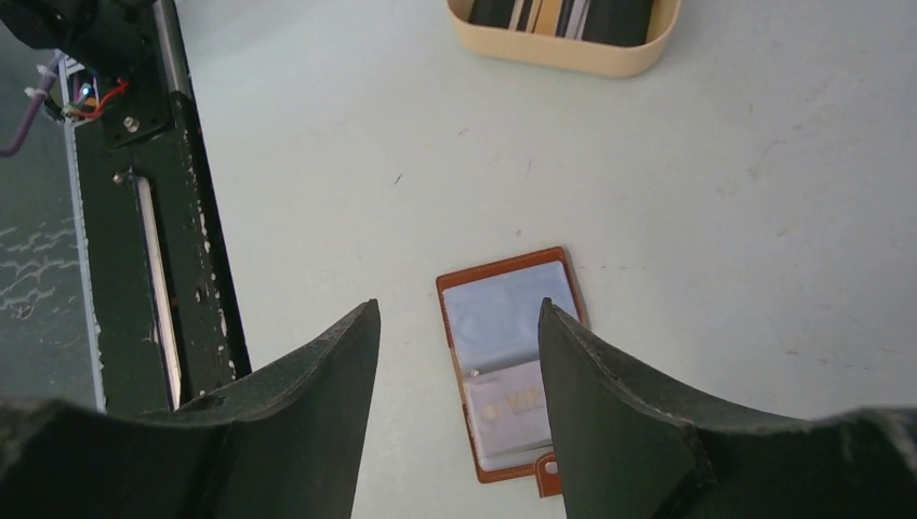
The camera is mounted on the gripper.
1. Lateral offset, tool tip to the card holder near column 494, row 292?
That's 0.027 m right.
2. How far do the fingertips need to slide left or right to match up with the oval tan tray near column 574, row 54?
Maybe 0.093 m right.
3. How far away along the pointing direction is the card holder near column 494, row 292 from the gripper fingertips?
0.126 m or so.
4. Along the approach direction, how far is the oval tan tray past the fingertips?
0.285 m.
